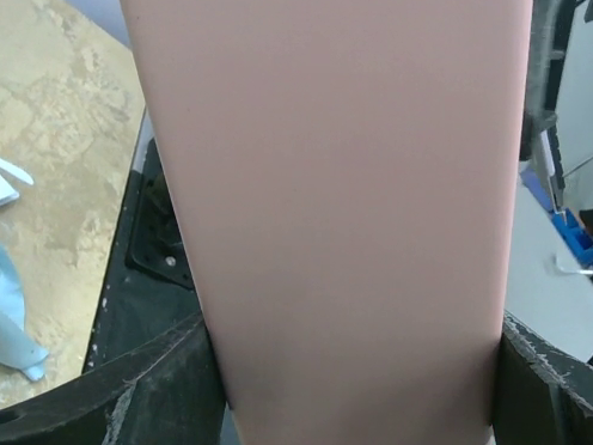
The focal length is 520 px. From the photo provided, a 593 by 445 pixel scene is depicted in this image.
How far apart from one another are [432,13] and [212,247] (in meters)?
0.061

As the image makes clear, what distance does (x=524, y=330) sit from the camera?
0.111m

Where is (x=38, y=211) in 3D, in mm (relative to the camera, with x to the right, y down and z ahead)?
(-203, -9, 452)

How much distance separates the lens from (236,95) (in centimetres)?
9.5

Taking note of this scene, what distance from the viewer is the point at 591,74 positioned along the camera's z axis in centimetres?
233.9

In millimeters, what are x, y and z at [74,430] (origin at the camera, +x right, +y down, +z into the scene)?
(-29, 28, 74)

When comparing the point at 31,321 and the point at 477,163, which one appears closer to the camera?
the point at 477,163

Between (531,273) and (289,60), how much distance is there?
2.748m

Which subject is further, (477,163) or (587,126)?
(587,126)

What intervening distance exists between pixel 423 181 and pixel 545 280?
269.5cm

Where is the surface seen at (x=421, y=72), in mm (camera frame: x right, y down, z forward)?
(22, -27, 89)

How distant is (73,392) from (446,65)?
84mm

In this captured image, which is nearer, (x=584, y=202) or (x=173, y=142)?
(x=173, y=142)

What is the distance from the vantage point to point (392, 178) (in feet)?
0.325

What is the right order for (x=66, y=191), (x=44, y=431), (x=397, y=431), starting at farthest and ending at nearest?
(x=66, y=191)
(x=397, y=431)
(x=44, y=431)

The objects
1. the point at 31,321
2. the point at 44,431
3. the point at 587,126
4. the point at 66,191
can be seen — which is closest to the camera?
the point at 44,431

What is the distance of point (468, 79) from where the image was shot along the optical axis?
8.8 cm

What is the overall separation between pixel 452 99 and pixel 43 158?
471 mm

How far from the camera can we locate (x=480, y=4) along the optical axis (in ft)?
0.271

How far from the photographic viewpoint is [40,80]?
55.3 cm

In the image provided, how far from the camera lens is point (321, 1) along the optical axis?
0.283 ft

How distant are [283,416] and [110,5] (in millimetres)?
698

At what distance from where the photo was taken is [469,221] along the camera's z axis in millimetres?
100
